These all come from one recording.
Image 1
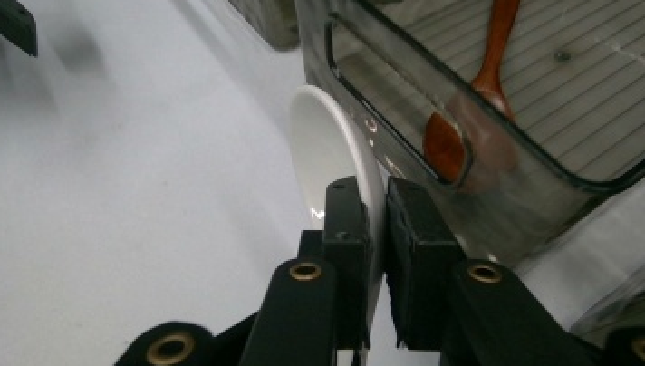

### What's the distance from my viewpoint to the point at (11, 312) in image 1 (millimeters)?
165

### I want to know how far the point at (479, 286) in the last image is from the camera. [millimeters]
64

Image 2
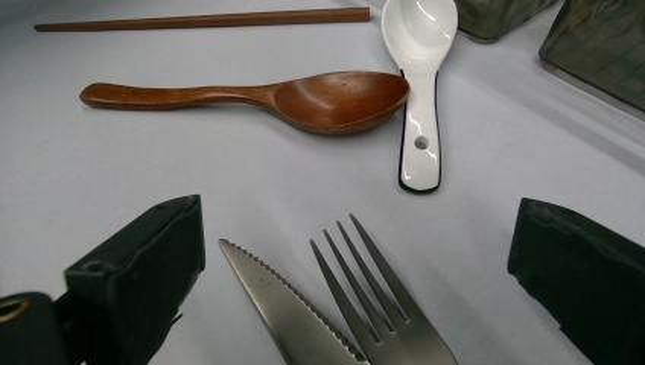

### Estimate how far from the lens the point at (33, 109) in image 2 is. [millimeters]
199

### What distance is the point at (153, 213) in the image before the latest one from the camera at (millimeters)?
185

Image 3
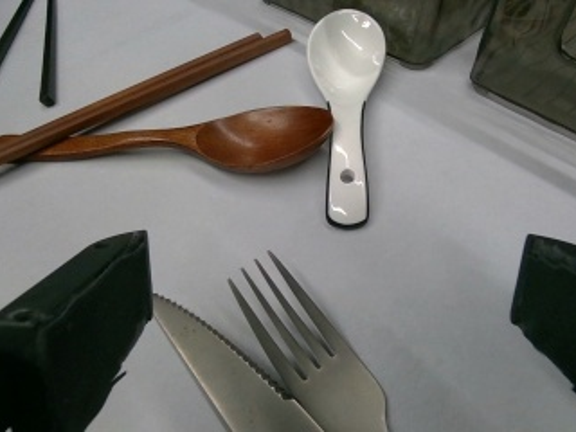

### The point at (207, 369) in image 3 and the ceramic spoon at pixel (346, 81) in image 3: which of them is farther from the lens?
ceramic spoon at pixel (346, 81) in image 3

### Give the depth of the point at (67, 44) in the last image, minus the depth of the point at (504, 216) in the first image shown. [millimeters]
161

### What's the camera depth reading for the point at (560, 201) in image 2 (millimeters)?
131

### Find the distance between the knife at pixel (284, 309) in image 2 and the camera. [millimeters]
114

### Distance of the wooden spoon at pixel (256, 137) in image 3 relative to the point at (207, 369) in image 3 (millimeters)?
100

